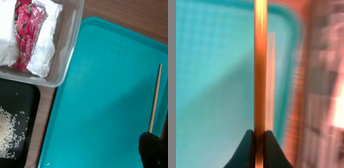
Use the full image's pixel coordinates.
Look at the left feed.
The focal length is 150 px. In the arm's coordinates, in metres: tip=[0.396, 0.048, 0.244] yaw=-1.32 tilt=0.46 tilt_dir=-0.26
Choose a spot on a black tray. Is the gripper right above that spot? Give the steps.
Black tray: pixel (25, 97)
Spot straight below the gripper: (40, 93)
Error right in the image ≈ -0.032 m
Error up in the image ≈ -0.008 m
Image right, in the arm's axes = (cos(yaw), sin(yaw)) = (cos(-1.32), sin(-1.32)) = (0.248, -0.969)
Image up, in the arm's axes = (-sin(yaw), cos(yaw)) = (0.969, 0.248)
Move = error right × image right + error up × image up = -0.032 × (0.248, -0.969) + (-0.008) × (0.969, 0.248) = (-0.016, 0.029) m
Goal = tip + move = (0.396, 0.048) + (-0.016, 0.029) = (0.380, 0.077) m
Length of the move = √((-0.016)² + 0.029²) = 0.033 m
Lined up (within 0.02 m)? 0.033 ≥ 0.02, so no
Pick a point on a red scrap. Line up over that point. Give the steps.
Red scrap: pixel (26, 32)
Spot straight below the gripper: (40, 93)
Error right in the image ≈ -0.029 m
Error up in the image ≈ 0.121 m
Image right, in the arm's axes = (cos(yaw), sin(yaw)) = (cos(-1.32), sin(-1.32)) = (0.248, -0.969)
Image up, in the arm's axes = (-sin(yaw), cos(yaw)) = (0.969, 0.248)
Move = error right × image right + error up × image up = -0.029 × (0.248, -0.969) + 0.121 × (0.969, 0.248) = (0.110, 0.058) m
Goal = tip + move = (0.396, 0.048) + (0.110, 0.058) = (0.506, 0.106) m
Length of the move = √(0.110² + 0.058²) = 0.124 m
Lined up before moving (within 0.02 m)? 0.124 ≥ 0.02, so no
